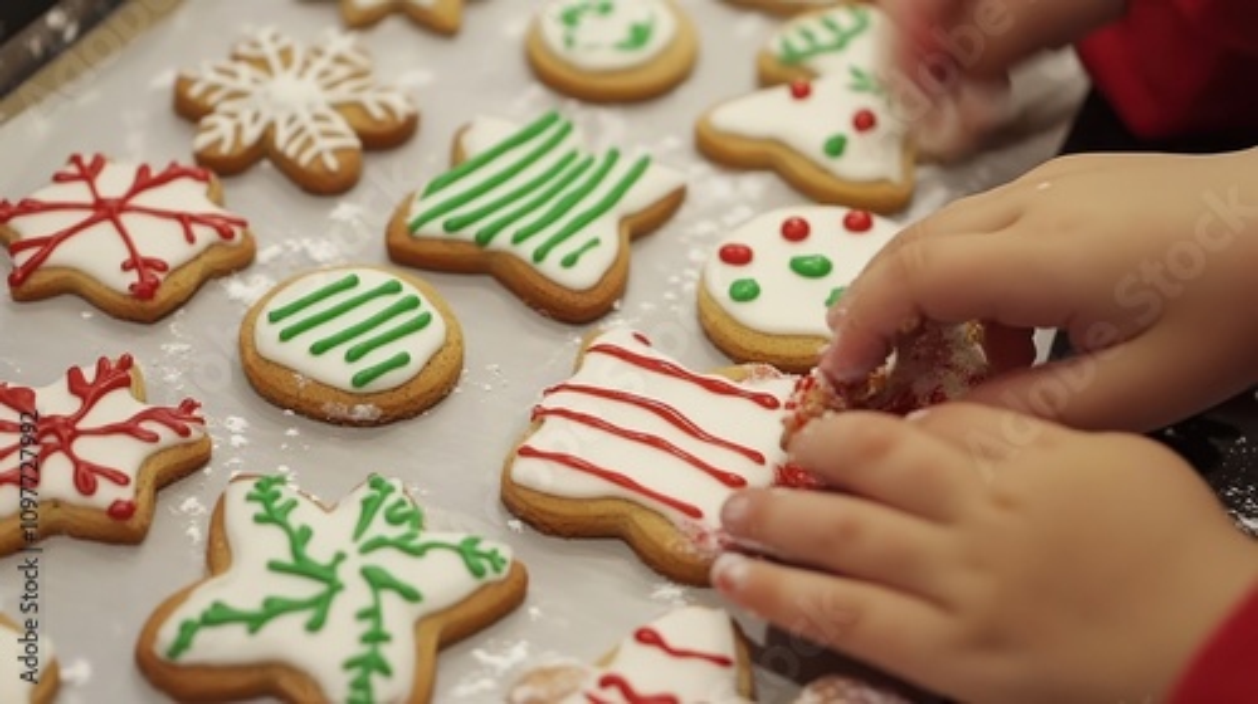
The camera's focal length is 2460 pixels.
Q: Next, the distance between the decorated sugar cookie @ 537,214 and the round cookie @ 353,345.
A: Approximately 6.5cm.
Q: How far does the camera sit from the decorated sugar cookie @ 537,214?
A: Approximately 60.7cm.
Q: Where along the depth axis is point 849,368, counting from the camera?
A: Approximately 52.2cm.
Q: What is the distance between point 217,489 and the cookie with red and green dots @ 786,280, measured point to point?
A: Approximately 14.5cm.
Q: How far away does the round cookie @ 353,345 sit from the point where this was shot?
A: Approximately 56.8cm.
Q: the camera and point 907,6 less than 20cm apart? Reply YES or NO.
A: NO.
